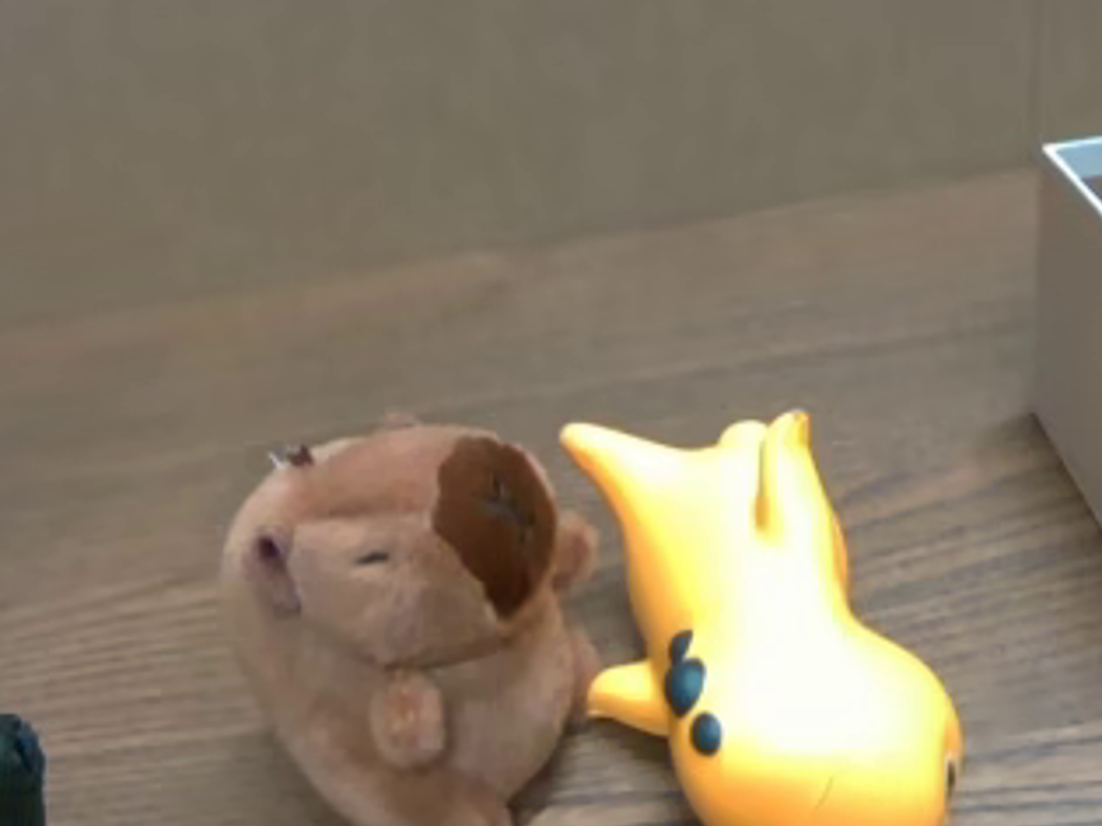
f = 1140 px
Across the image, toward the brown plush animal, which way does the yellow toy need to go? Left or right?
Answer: left
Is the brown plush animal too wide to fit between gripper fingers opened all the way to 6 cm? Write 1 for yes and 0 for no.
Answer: 1
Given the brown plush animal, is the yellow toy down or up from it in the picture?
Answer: down
